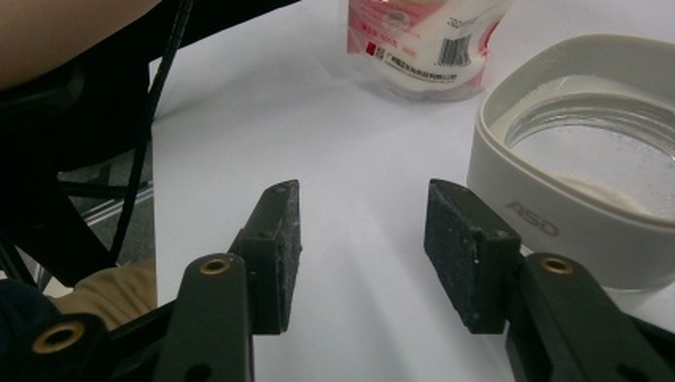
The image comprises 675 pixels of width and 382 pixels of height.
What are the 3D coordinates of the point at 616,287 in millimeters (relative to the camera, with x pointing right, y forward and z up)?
(85, 104, -29)

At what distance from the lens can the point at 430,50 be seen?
233 mm

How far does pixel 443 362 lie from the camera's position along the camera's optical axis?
163 millimetres

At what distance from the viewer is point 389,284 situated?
0.633 ft

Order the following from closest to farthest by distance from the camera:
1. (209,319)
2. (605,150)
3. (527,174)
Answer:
(209,319) < (527,174) < (605,150)

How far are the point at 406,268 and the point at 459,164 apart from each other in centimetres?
8.2

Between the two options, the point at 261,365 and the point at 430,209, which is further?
the point at 261,365

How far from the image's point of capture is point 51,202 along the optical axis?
360mm

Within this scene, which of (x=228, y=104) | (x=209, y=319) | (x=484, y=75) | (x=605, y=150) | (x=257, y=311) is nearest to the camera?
(x=209, y=319)

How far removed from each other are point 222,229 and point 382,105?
0.160 meters

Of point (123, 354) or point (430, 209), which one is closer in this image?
point (123, 354)

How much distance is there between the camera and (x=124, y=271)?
0.307 metres

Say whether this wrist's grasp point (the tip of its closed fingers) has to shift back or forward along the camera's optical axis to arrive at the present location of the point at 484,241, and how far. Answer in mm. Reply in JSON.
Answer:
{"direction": "back", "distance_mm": 40}

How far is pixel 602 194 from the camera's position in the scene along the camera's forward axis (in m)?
0.194

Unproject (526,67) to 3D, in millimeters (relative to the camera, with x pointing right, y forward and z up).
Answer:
(69, 125, 45)

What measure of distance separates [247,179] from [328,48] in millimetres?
174

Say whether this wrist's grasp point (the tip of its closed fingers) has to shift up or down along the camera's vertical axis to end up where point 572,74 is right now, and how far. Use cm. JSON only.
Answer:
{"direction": "up", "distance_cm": 5.1}

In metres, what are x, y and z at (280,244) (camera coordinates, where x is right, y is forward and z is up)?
(-0.013, 0.079, -0.012)

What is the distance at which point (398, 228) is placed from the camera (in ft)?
0.698

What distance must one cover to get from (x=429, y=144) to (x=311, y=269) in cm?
12.1

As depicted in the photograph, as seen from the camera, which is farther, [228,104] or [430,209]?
[228,104]

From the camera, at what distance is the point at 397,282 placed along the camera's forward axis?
192 millimetres

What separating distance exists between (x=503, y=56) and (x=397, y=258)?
0.204 metres

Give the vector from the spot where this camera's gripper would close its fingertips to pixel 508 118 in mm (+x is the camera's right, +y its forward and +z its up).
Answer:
(57, 19, 34)

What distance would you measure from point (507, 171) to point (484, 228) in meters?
0.039

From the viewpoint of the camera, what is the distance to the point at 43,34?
0.246 meters

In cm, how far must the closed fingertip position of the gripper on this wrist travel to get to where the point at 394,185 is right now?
12.5
